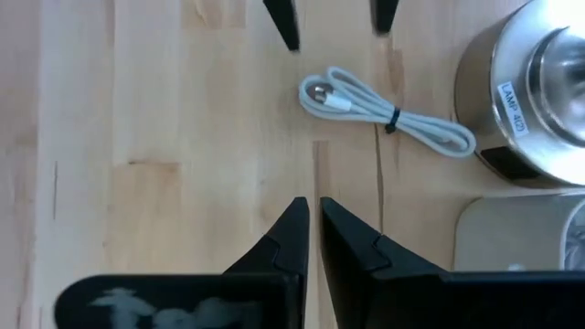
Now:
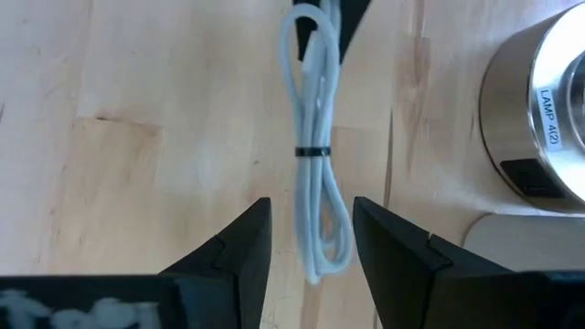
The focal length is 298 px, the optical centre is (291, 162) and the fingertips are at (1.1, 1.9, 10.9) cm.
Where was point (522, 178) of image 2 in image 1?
[501, 164]
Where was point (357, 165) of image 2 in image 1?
[351, 173]
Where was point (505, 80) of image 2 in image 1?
[473, 79]
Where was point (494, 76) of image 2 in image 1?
[464, 74]
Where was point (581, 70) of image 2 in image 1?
[537, 61]
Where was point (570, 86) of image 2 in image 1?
[528, 76]
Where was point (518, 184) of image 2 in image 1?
[499, 169]
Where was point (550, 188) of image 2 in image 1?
[525, 170]
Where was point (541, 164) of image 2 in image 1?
[512, 150]
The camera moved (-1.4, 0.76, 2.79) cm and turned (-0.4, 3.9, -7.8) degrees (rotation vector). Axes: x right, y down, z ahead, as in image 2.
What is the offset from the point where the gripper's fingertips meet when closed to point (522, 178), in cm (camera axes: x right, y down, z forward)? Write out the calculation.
In image 1: (501, 164)
Lens distortion: small
Corrected for the turn = (501, 164) rotated by (0.4, -3.9, 7.8) degrees = (470, 188)
Disparity in x = 470 - 522 = -52 px
Pixels from centre = 470 - 291 = 179 px
Depth = (focal length × move right - pixels from centre × move ahead) / disparity = (298 × (-1.4) - 179 × 2.79) / (-52) = (-417.2 - 499.41) / (-52) = -916.61 / (-52) = 17.6 cm
Right of the camera ≈ 13.9 cm
Down from the camera ≈ 1.0 cm
From the fingertips = (right, down, depth) - fingertips = (13.9, 1.0, 17.6) - (1.1, 1.9, 10.9) = (12.8, -0.9, 6.7) cm
Between the fingers? no
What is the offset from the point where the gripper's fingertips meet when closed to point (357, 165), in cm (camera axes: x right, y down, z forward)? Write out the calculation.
In image 1: (351, 173)
Lens distortion: small
Corrected for the turn = (351, 173) rotated by (0.4, -3.9, 7.8) degrees = (328, 177)
Disparity in x = 328 - 357 = -29 px
Pixels from centre = 328 - 291 = 37 px
Depth = (focal length × move right - pixels from centre × move ahead) / disparity = (298 × (-1.4) - 37 × 2.79) / (-29) = (-417.2 - 103.23) / (-29) = -520.43 / (-29) = 17.9 cm
Right of the camera = (x - centre x) × depth / focal length = (357 - 291) × 17.9 / 298 = 4.0 cm
Down from the camera = (y - centre y) × depth / focal length = (165 - 162) × 17.9 / 298 = 0.2 cm
From the fingertips = (right, down, depth) - fingertips = (4.0, 0.2, 17.9) - (1.1, 1.9, 10.9) = (2.9, -1.7, 7.0) cm
Between the fingers? no
